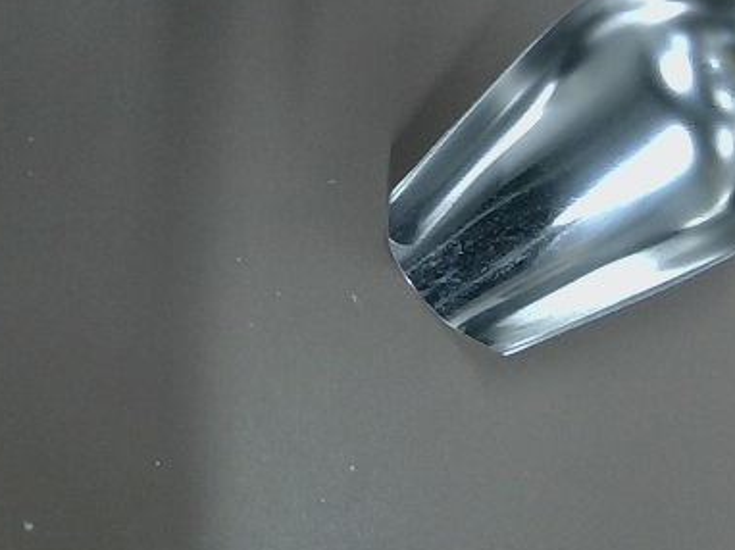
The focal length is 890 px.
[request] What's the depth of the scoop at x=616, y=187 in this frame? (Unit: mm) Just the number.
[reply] 299
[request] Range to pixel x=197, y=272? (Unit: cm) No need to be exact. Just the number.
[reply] 32
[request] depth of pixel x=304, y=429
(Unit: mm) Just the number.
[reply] 330
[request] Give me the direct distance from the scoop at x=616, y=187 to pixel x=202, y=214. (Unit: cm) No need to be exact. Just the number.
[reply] 14
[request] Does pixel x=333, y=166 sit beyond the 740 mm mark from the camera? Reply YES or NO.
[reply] NO
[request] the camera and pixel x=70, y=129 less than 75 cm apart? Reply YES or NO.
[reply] YES
